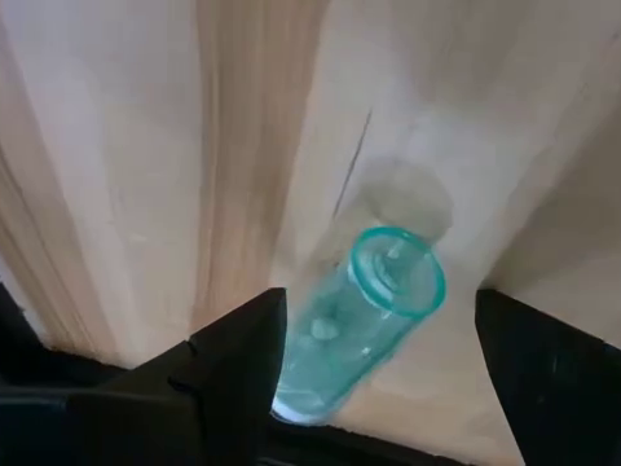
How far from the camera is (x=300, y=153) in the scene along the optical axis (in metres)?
0.084

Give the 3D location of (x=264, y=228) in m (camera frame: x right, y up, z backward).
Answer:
(-0.010, 0.001, -0.100)

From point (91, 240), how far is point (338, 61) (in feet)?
0.302

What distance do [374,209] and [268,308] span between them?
0.102 ft

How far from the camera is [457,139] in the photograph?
0.073m

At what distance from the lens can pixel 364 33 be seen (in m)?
0.064

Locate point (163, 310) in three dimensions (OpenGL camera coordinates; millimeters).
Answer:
(-49, -26, -146)

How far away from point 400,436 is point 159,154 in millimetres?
160

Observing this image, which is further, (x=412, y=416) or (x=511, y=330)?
(x=412, y=416)

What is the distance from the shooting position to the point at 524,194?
0.077 meters

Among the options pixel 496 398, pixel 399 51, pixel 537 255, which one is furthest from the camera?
pixel 496 398

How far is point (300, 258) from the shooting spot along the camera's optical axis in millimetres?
103

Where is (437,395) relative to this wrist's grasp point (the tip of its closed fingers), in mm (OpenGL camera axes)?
(25, -39, -40)

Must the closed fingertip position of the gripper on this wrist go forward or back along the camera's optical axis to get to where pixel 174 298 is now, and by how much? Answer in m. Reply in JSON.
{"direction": "forward", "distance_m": 0.031}

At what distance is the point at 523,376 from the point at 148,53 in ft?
0.304

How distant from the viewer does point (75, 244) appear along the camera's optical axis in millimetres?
128

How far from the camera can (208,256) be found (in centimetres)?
11.7

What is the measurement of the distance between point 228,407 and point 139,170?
58 mm

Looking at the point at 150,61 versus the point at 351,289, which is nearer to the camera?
the point at 150,61

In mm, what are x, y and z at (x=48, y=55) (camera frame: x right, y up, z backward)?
(-48, 33, -82)

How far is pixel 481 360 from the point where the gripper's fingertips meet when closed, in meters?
0.040

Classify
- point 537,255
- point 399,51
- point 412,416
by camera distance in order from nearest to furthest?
1. point 399,51
2. point 537,255
3. point 412,416

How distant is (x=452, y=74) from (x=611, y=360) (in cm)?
5.3

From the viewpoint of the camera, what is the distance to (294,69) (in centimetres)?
7.1

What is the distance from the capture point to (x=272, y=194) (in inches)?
3.66

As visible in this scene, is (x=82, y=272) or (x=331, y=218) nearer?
(x=331, y=218)

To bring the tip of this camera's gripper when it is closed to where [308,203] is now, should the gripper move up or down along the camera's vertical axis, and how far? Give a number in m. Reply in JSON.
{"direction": "up", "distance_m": 0.026}
